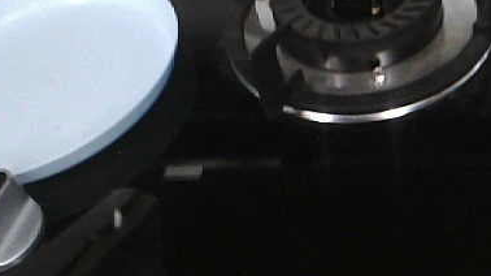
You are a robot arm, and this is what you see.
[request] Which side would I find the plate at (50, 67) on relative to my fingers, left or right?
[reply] Left.
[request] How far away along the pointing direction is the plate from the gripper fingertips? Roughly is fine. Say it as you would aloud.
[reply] Thirty centimetres.
